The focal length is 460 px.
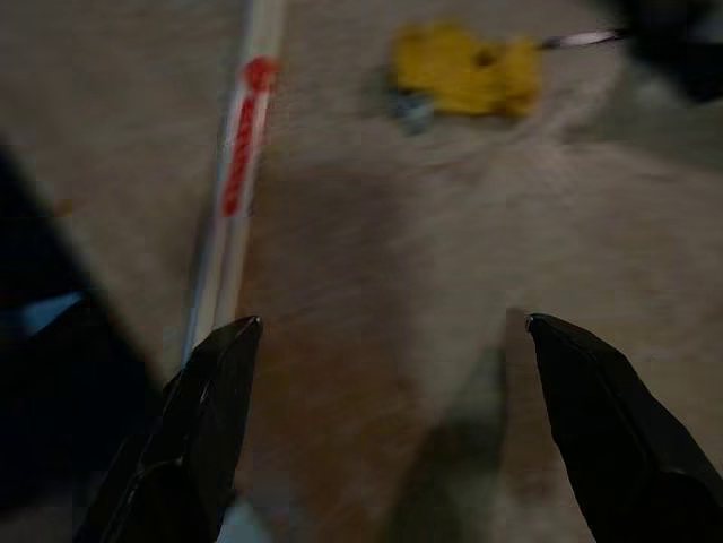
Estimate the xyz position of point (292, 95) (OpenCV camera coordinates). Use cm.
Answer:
(-2.1, -4.9, 13.4)

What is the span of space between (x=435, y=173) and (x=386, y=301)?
4.0cm

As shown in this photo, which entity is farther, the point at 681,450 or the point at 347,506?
the point at 347,506

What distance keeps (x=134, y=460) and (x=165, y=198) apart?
7.7 cm

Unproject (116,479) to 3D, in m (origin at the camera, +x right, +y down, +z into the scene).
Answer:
(-0.034, 0.030, 0.063)

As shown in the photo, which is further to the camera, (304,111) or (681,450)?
(304,111)

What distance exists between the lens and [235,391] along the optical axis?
9.3 cm

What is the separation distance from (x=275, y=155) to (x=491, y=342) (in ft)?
0.258

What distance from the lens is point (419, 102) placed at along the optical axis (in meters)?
0.134

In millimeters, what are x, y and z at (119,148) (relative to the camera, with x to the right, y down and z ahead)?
(-68, -32, 127)

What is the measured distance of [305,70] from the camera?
0.136m

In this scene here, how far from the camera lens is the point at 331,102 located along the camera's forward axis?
134 millimetres

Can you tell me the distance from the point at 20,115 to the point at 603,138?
0.545 feet

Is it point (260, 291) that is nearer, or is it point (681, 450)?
point (681, 450)

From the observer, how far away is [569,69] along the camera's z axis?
13.8 cm

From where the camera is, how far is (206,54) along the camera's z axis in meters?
0.134

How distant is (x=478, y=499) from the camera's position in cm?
11.0

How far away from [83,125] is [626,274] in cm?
15.7

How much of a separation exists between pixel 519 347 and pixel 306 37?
109 millimetres

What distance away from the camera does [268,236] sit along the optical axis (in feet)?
0.406

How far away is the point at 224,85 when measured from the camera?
0.435ft
